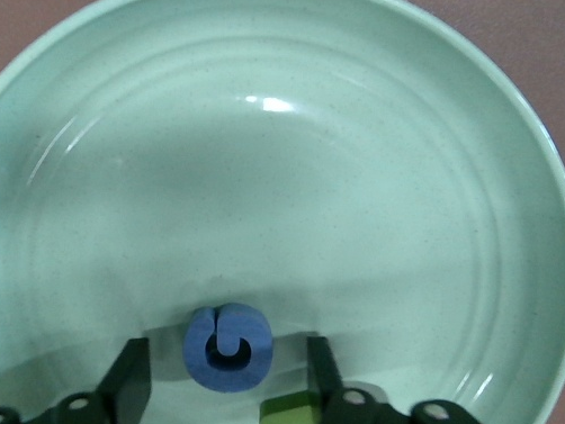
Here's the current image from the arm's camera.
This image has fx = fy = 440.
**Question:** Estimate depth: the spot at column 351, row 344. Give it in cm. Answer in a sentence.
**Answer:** Relative to the camera, the spot at column 351, row 344 sits at a depth of 16cm.

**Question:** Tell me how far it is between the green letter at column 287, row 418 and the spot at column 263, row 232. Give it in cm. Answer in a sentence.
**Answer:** Going straight from the green letter at column 287, row 418 to the spot at column 263, row 232 covers 7cm.

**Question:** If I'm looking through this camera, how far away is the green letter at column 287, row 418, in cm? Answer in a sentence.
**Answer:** From where the picture was taken, the green letter at column 287, row 418 is about 16cm away.

